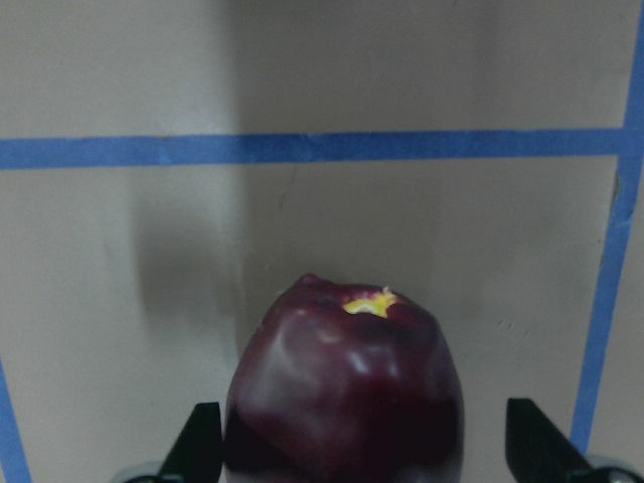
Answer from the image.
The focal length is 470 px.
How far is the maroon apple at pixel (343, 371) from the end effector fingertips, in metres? 0.027 m
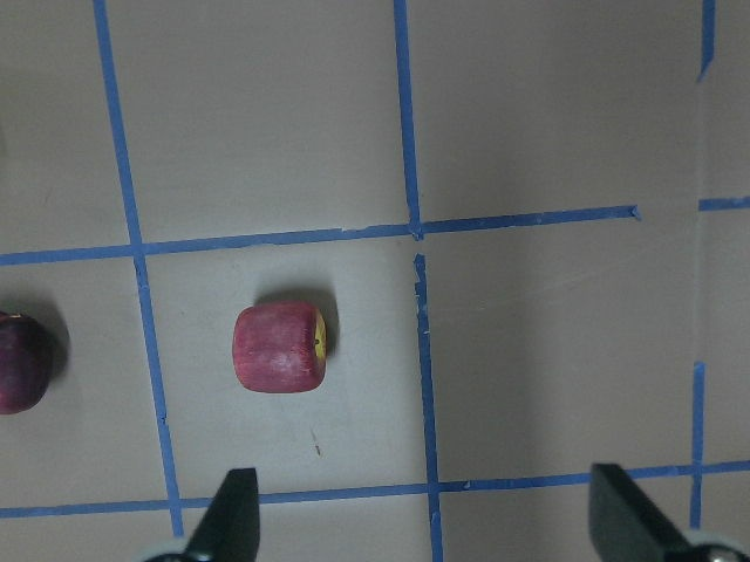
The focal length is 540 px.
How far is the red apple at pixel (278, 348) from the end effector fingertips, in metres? 0.269 m
